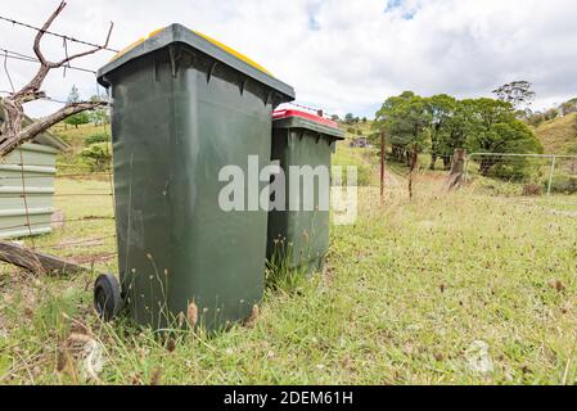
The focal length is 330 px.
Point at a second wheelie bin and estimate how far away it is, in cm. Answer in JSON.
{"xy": [298, 215], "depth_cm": 199.3}
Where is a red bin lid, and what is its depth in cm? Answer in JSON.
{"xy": [303, 116], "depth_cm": 194.4}
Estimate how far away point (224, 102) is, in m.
1.504
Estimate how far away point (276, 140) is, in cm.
195.1
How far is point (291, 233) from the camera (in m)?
1.959
